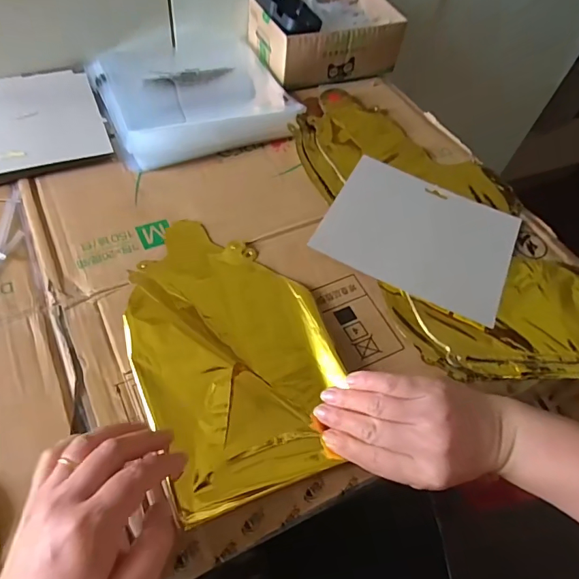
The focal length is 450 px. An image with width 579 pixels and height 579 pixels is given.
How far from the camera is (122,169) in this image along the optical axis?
0.505m

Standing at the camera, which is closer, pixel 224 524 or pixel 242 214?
pixel 224 524

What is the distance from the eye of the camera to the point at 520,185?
1.938 metres

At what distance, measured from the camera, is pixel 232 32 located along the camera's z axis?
68.5 centimetres

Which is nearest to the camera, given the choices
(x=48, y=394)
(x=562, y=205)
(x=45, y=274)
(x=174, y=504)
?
(x=174, y=504)

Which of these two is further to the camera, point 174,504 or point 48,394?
point 48,394

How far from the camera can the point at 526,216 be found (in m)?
0.534

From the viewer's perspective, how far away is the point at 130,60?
1.978ft

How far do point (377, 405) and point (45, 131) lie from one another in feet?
1.570

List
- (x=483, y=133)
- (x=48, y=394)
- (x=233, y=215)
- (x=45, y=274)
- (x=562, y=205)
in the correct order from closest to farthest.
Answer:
(x=48, y=394), (x=45, y=274), (x=233, y=215), (x=483, y=133), (x=562, y=205)

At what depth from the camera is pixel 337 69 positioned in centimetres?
63.4

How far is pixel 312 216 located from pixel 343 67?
0.283 metres

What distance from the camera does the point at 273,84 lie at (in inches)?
25.23

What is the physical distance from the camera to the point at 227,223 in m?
0.473

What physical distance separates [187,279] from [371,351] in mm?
183

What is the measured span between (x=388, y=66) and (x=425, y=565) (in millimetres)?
687

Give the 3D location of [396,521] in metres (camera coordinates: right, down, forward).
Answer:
(0.146, 0.319, 0.611)

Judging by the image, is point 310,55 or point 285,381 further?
point 310,55

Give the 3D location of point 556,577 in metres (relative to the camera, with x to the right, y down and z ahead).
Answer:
(0.375, 0.406, 0.634)

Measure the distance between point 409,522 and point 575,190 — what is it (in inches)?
69.08

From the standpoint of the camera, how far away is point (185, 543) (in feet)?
1.015

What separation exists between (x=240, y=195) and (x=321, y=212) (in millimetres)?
92

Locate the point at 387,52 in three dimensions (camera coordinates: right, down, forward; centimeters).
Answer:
(13.7, -33.1, 64.4)
